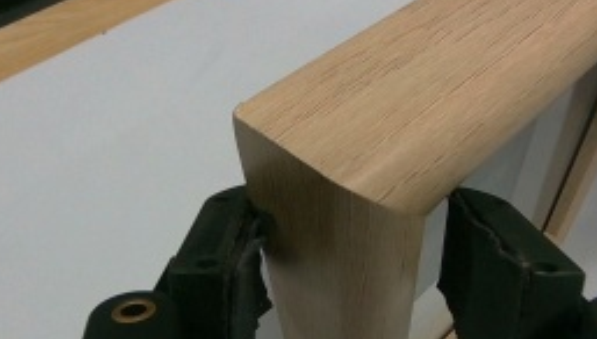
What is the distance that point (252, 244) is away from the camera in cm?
8.7

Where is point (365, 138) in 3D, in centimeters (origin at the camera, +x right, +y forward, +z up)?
(1.0, 7.6, 0.5)

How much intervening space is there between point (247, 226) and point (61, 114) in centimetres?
21.9

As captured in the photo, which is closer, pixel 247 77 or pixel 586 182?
pixel 586 182

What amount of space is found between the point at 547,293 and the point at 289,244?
4.5 centimetres

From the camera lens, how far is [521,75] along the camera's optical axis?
3.51 inches

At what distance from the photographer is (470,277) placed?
0.080 meters

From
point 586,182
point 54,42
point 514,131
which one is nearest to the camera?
point 514,131

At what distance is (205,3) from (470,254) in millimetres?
302

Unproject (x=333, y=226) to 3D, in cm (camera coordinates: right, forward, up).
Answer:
(0.5, 7.8, -0.9)

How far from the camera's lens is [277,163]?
7.9cm

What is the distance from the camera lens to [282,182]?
0.082m

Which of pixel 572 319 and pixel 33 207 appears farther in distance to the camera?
pixel 33 207

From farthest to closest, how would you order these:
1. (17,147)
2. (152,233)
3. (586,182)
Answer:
(17,147) > (152,233) > (586,182)

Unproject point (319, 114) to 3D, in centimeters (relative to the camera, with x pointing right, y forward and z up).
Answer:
(0.3, 8.0, 0.8)

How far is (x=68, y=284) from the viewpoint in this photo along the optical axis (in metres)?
0.200

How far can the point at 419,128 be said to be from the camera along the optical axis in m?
0.078

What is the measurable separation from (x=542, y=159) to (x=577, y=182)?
4.8 centimetres

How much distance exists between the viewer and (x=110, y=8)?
382 millimetres

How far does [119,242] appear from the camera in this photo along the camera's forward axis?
0.212 meters

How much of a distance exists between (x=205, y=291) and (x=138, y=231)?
154mm

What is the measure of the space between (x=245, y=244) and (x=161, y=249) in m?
0.134

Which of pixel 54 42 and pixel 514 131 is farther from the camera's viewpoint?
pixel 54 42
